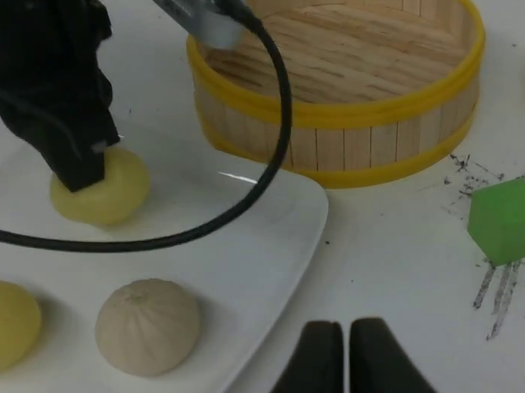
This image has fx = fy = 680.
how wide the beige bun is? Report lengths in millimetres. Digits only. 55
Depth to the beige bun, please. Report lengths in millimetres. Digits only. 349
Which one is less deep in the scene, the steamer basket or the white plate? white plate
